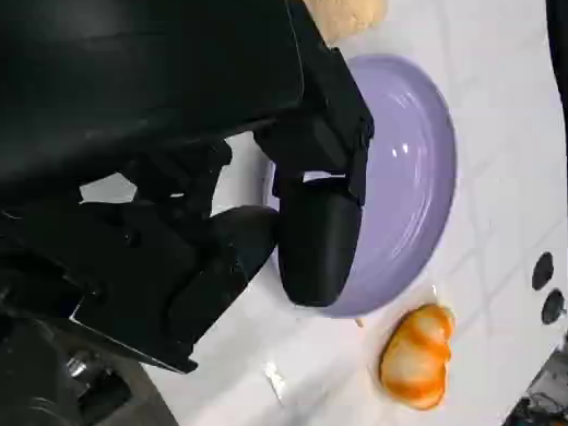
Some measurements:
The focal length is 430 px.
In this image, is the plate at [414, 185] over 6 inches away from the camera?
Answer: yes
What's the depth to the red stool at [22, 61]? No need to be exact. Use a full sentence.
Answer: This image doesn't seem to have a red stool in it.
How far into the scene is point [368, 268], counting from the camera? No need to be exact. Tell me briefly.
Answer: The scene depth at point [368, 268] is 14 inches.
